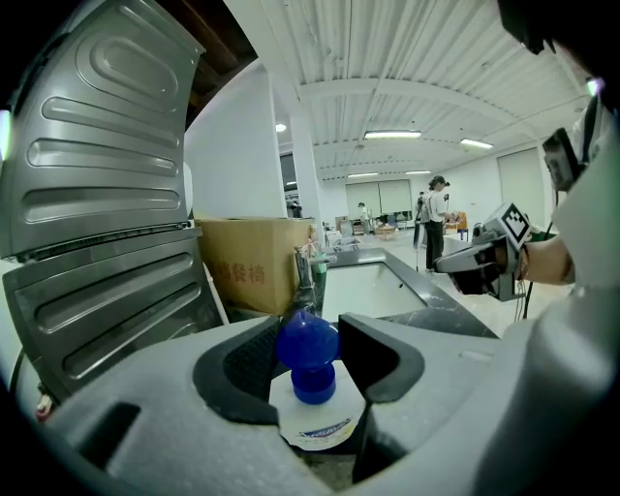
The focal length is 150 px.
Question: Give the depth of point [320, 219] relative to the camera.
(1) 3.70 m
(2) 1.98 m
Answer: 2

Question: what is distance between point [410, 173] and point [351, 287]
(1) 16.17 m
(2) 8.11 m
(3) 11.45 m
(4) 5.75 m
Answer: 4

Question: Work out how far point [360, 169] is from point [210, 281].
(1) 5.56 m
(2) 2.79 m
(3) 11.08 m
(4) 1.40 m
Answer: 1

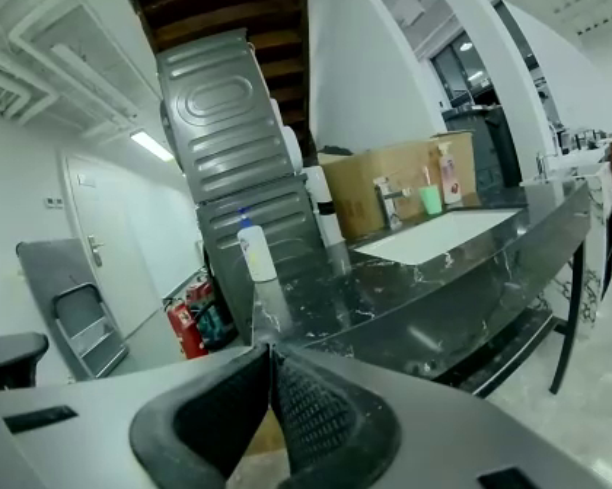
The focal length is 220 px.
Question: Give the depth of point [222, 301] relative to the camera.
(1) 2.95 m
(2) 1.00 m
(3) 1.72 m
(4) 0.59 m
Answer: 2

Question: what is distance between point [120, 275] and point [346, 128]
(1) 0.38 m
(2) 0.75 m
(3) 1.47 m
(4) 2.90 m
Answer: 4

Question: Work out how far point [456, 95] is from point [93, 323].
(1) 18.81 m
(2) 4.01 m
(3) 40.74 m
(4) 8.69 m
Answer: 4

